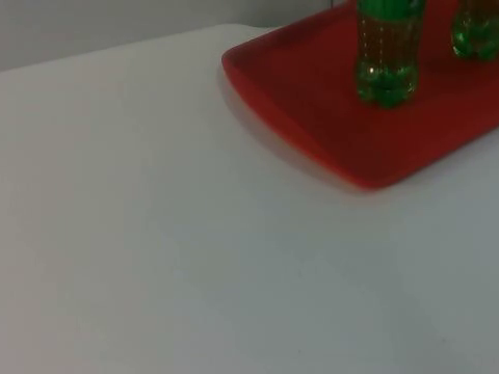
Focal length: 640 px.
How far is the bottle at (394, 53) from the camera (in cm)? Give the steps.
Real span ≈ 5.5 cm
Edges: (358, 53), (416, 54)
Span in pixels = √((416 − 358)² + (54 − 53)²) = 58 px
Distance from the camera = focal length × real span ÷ span in pixels = 640 × 5.5 ÷ 58 = 60.7 cm
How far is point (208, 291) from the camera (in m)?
0.49
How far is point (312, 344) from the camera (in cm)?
46.2
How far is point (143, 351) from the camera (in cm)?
45.9
